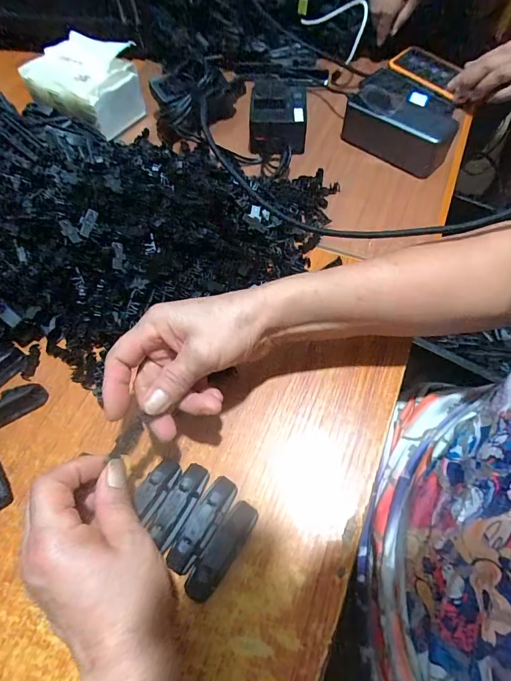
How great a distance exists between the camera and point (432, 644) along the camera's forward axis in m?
0.253

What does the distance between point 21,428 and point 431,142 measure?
1.746ft

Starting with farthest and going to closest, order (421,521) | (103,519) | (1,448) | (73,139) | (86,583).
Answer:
(73,139)
(1,448)
(421,521)
(103,519)
(86,583)

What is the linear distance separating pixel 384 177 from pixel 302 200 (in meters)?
0.122

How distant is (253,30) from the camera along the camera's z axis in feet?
1.927

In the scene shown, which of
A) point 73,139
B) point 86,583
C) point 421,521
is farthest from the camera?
point 73,139

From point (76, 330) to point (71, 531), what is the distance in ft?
0.680

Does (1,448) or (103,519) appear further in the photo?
(1,448)

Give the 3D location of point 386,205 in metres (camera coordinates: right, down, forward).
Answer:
(0.163, -0.167, 0.477)

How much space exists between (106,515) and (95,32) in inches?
29.99

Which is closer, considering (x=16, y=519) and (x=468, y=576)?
(x=468, y=576)

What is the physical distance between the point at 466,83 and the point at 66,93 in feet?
1.727

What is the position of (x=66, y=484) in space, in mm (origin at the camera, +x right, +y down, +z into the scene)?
(-119, 91, 241)

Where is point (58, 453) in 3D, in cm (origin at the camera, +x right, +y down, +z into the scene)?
(-17.4, 10.0, 33.9)

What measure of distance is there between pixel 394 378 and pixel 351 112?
34.6cm

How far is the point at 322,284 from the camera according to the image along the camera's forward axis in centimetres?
28.5

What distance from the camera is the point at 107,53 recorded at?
501 millimetres

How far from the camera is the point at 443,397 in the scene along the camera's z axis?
1.354 feet

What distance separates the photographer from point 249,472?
322 millimetres

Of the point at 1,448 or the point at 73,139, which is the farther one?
the point at 73,139

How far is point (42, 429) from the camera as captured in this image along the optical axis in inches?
13.75

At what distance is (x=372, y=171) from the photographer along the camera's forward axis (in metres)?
0.486

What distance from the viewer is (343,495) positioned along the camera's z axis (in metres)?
0.312
